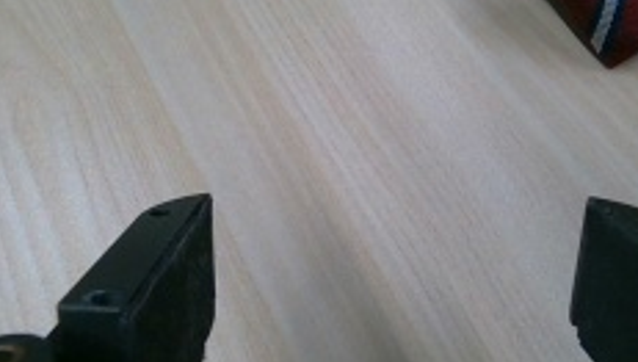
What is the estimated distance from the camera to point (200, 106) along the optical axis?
0.537 ft

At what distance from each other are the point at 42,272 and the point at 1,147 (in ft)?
0.127

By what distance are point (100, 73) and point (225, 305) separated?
76 millimetres

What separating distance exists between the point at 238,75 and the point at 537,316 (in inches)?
3.89

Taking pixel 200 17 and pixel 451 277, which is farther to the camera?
pixel 200 17

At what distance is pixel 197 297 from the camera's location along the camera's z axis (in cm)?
8.9

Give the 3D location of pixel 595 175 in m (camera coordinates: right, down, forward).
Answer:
(0.070, -0.001, 0.149)

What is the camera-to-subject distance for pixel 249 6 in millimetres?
175

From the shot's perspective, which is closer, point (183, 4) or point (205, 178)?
point (205, 178)

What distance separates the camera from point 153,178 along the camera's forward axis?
0.157 metres

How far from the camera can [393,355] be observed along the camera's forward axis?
136 millimetres

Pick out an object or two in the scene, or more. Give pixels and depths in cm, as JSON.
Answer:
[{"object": "table", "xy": [354, 98], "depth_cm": 16.2}]

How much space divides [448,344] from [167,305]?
81 millimetres

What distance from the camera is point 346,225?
0.488ft

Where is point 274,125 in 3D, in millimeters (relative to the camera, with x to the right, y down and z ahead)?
(-12, -15, 160)

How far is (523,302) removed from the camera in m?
0.138

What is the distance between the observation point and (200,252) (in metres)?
0.091

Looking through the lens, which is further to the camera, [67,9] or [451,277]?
[67,9]
